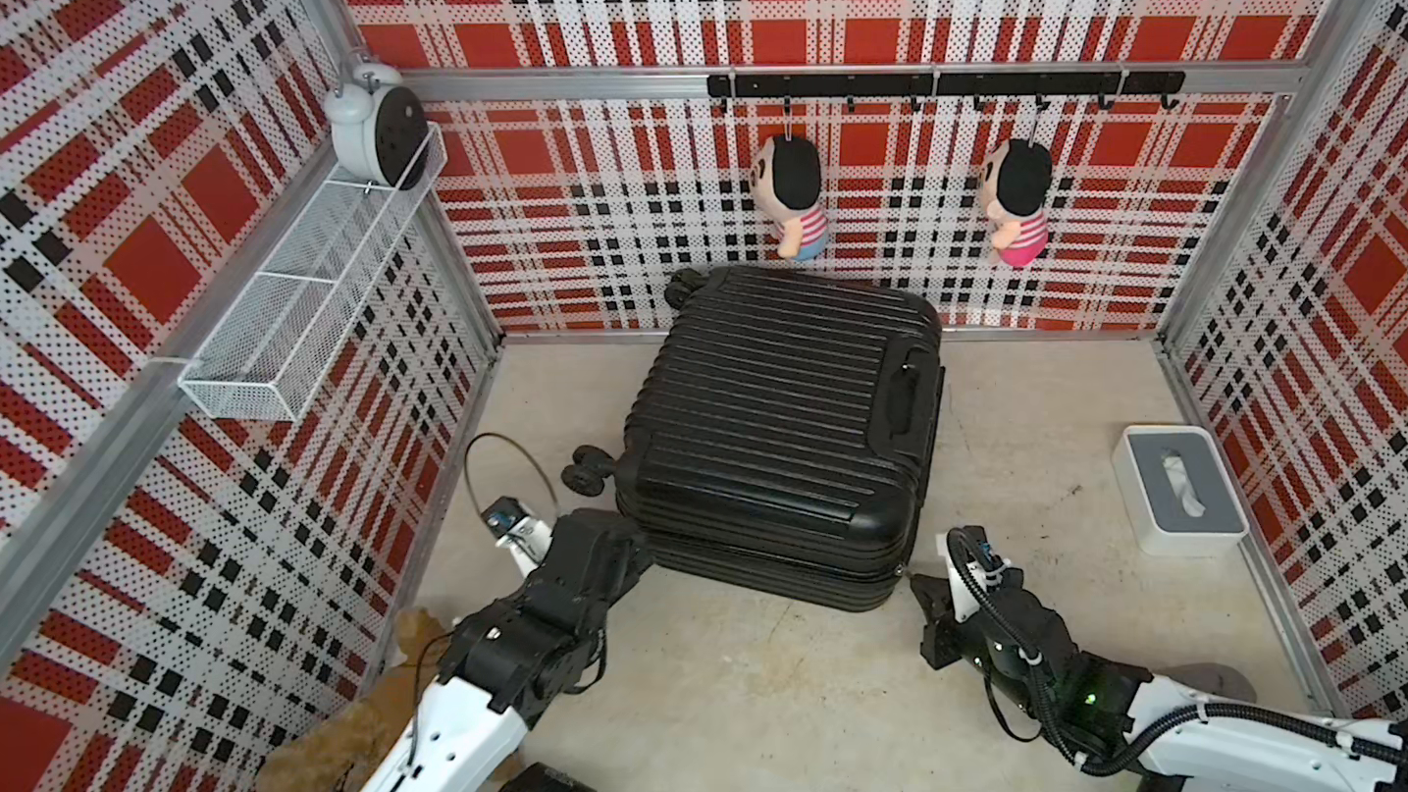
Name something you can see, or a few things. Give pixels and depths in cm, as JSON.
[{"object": "white alarm clock", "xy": [380, 126], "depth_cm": 79.4}, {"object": "white wire mesh shelf", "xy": [275, 347], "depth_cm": 70.5}]
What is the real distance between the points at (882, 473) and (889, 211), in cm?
48.2
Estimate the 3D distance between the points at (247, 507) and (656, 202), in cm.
64.5
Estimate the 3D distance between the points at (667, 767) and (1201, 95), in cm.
107.4
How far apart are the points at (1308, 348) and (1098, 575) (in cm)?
40.9
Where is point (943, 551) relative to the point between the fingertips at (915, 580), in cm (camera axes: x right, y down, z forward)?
1.7, -5.0, -7.6
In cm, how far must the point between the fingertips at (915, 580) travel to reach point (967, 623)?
11.2
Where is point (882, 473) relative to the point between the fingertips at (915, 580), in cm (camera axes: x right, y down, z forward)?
-4.0, -12.4, -1.0
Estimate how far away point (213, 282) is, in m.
0.689
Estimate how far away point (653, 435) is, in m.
0.834
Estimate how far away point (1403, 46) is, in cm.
80.3
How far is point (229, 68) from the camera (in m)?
0.720
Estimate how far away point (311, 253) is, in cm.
79.8
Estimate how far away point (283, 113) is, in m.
0.795
